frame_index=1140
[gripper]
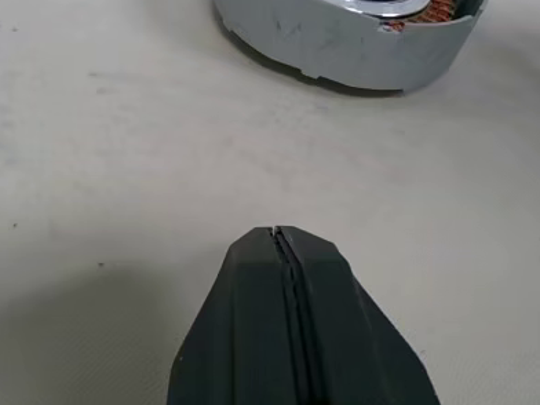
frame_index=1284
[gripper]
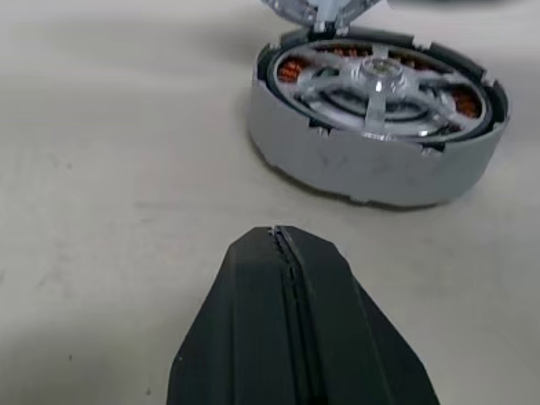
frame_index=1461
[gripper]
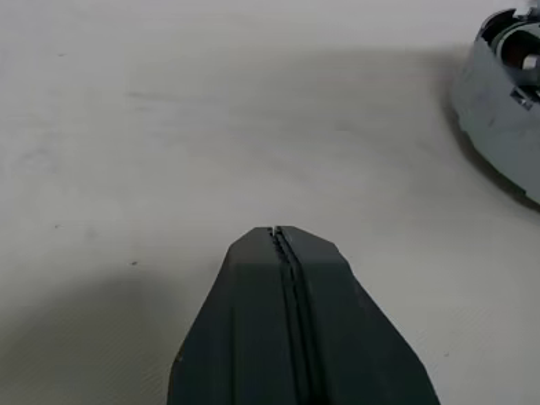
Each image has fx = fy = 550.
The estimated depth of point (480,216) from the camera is 6.2 inches.
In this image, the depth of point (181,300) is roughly 4.7 inches.
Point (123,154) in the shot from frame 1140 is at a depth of 5.6 inches.
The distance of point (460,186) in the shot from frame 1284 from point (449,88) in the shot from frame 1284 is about 1.8 inches.
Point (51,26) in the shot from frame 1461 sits 7.5 inches from the camera.
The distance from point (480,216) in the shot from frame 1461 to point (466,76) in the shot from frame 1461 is 2.0 inches.
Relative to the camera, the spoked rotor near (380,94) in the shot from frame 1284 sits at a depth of 8.1 inches.
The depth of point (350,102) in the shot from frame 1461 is 7.3 inches.
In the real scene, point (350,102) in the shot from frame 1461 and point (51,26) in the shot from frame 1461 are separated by 4.3 inches, point to point.
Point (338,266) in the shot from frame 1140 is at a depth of 3.1 inches.
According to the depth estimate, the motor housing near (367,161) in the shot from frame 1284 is 7.1 inches from the camera.
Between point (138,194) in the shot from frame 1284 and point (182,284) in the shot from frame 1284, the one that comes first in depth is point (182,284) in the shot from frame 1284.
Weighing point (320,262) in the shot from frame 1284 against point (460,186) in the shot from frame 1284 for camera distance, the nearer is point (320,262) in the shot from frame 1284.
